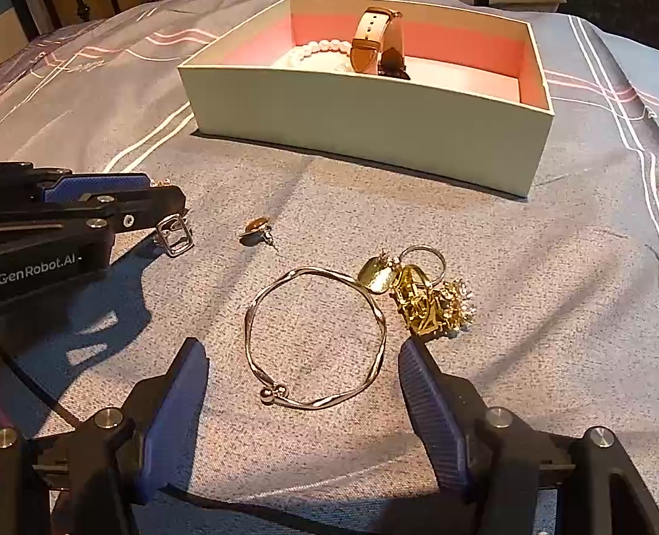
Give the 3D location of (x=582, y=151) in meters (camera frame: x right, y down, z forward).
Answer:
(0.153, -0.066, 0.183)

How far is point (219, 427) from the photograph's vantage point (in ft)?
0.347

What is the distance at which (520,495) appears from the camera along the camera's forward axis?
0.051 metres

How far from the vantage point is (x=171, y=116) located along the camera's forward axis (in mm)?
230

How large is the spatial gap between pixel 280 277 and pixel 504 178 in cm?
11.3

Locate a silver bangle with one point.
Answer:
(317, 337)

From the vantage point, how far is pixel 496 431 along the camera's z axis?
6.8 centimetres

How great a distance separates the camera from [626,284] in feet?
0.402

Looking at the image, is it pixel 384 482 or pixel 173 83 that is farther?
pixel 173 83

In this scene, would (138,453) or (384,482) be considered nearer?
(138,453)

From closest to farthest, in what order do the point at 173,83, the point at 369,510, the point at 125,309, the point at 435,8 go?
the point at 369,510, the point at 125,309, the point at 435,8, the point at 173,83

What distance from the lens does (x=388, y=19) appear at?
19.3cm

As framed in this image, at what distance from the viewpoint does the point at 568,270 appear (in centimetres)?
13.1

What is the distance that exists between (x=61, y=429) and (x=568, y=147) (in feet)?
0.921

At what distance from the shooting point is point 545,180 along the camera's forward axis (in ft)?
0.561

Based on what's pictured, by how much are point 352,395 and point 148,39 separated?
40.5 cm

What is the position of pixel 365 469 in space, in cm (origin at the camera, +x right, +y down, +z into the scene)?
(1.1, 5.7, 9.7)

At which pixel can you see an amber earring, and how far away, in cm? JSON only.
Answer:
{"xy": [256, 230], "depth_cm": 15.4}

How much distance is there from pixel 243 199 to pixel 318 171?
39 millimetres
